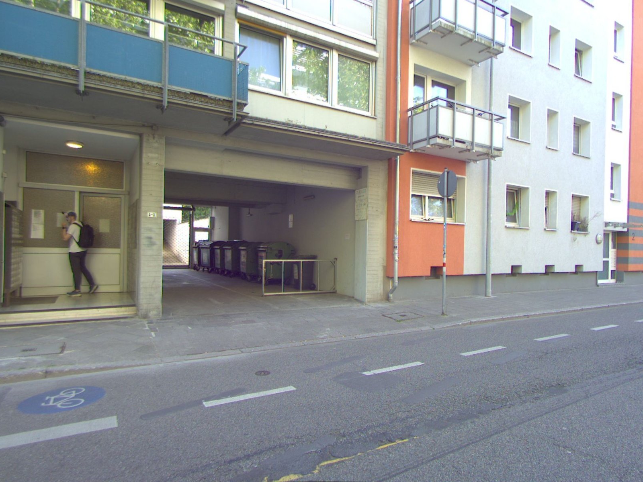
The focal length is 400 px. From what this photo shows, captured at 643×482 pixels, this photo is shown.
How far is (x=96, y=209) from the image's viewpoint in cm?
930

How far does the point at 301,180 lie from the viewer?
32.0 feet

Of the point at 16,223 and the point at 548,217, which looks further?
the point at 548,217

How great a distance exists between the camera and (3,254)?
7.08 metres

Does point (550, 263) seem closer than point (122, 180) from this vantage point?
No

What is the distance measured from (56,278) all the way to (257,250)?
6293mm

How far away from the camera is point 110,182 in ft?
30.8

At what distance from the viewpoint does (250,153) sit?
9.09 meters

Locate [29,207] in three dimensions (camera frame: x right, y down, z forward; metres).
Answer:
(-6.30, -0.69, 8.58)

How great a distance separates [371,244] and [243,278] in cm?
629

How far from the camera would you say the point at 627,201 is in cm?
1675

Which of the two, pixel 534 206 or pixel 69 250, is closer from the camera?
pixel 69 250

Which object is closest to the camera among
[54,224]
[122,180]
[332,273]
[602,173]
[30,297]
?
[30,297]

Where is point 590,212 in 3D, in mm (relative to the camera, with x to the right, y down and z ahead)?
(10361, -1043, 15189)

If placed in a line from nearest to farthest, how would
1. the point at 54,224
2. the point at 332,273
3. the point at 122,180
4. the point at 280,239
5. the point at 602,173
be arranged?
the point at 54,224 → the point at 122,180 → the point at 332,273 → the point at 280,239 → the point at 602,173

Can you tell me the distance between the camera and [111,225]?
371 inches

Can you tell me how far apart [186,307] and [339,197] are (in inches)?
206

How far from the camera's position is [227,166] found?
882cm

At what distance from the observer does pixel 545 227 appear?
1375 cm

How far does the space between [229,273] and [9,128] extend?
9643 mm

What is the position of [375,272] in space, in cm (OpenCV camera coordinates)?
(139, 78, 1020)

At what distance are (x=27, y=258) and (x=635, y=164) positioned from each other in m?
22.0

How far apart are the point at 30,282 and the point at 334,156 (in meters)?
7.26
